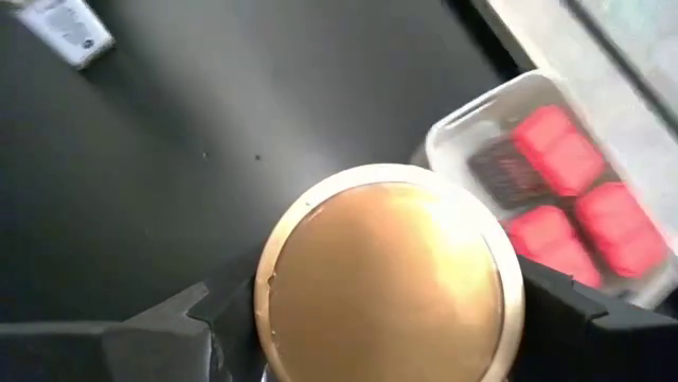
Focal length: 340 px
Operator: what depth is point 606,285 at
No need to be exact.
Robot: The range from the camera to point 606,285 is 27 cm.
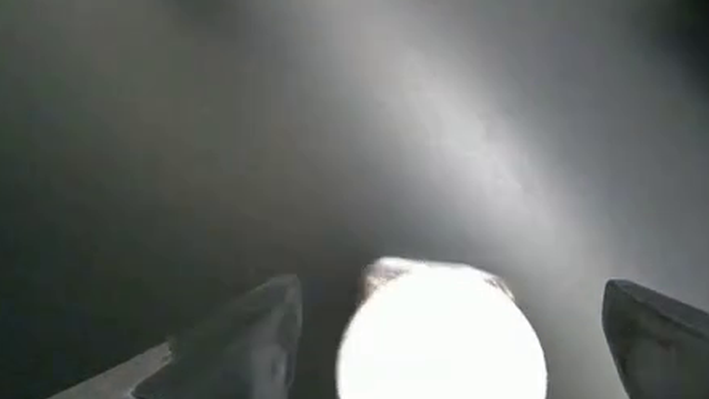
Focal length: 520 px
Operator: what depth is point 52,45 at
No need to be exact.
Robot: The range from the camera to point 52,45 is 26 cm.
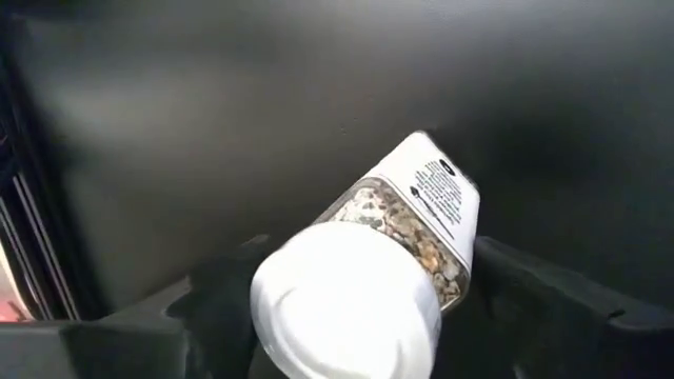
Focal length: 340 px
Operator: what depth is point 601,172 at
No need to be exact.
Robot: The range from the camera to point 601,172 is 14 cm.
